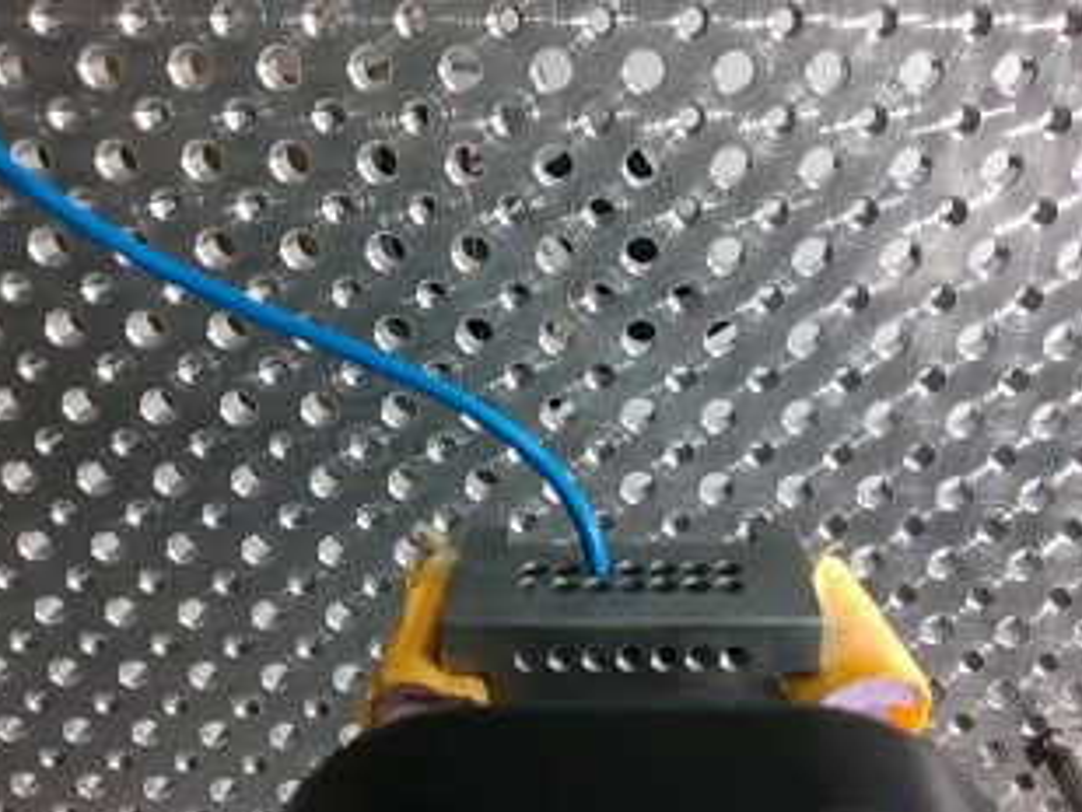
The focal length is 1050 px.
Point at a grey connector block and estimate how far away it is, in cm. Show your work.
Position in the image: (684, 631)
Edge pixels: (446, 616), (821, 616)
Span in the image = 821 - 446 = 375 px
Real span ~ 4.1 cm
Depth = focal length * real span / span in the image = 1050 * 4.1 / 375 = 11.5 cm
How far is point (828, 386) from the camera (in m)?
0.258
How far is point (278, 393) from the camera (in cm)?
26.3
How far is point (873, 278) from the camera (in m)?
0.247
